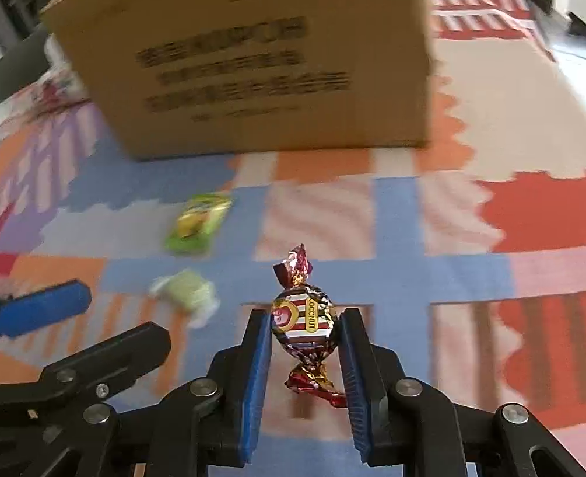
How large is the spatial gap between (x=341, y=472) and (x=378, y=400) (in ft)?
0.240

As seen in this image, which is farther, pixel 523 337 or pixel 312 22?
pixel 312 22

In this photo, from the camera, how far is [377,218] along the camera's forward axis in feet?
0.607

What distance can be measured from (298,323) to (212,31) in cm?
15.0

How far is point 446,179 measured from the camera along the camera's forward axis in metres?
0.188

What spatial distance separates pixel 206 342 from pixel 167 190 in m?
0.122

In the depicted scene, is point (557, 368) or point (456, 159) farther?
point (456, 159)

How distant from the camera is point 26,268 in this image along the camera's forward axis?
0.239m

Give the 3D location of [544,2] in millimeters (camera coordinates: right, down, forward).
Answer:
(1897, -1765, 1775)

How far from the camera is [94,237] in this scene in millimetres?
235

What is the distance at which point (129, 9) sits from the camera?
15.3 cm

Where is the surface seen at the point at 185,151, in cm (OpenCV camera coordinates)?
(-8.0, -6.4, 25.3)

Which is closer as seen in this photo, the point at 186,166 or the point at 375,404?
the point at 375,404

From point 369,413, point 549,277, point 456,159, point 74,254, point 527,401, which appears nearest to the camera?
point 369,413

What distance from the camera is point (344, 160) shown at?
0.709ft

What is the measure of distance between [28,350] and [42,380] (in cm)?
15.6

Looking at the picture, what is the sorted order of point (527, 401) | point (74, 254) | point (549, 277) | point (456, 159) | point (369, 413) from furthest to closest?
point (74, 254) → point (456, 159) → point (549, 277) → point (527, 401) → point (369, 413)

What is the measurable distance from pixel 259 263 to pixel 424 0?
15.3 cm

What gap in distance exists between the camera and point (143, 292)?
19.5cm

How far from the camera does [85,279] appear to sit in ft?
0.698

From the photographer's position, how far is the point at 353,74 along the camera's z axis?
17.1 cm

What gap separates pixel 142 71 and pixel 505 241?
0.228 metres

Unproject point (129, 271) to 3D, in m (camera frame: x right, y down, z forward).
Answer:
(-0.102, 0.021, 0.207)
